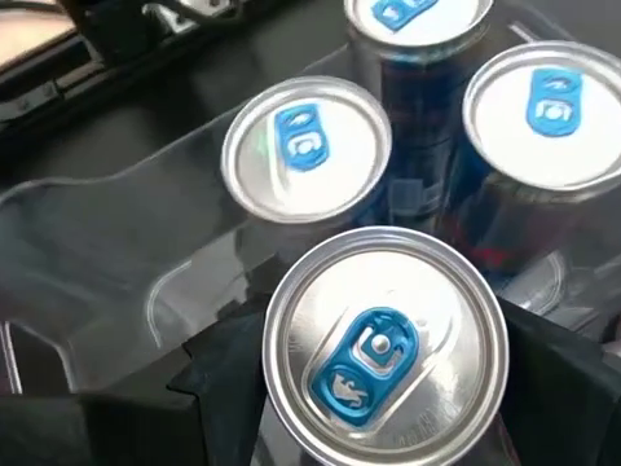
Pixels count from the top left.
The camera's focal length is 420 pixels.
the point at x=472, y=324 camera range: 8.7 cm
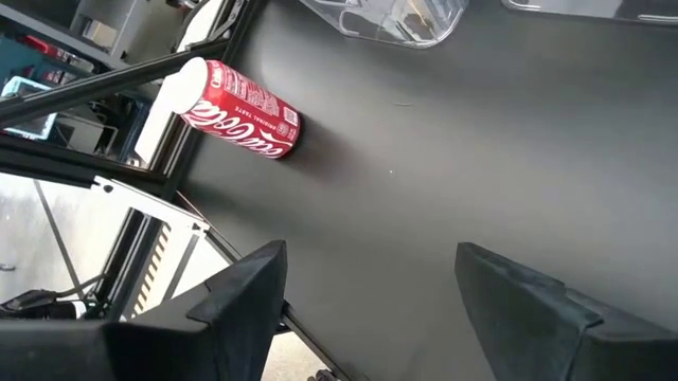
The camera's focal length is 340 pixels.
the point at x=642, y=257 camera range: 20.6 cm
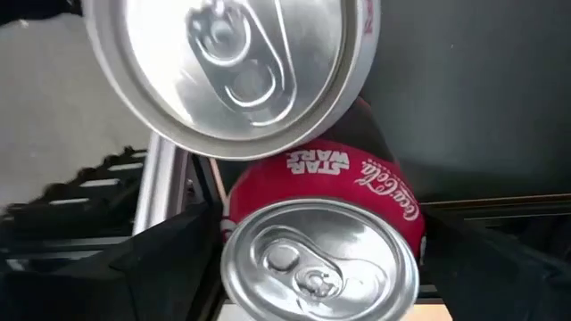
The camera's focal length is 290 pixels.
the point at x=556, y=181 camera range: 17.8 cm
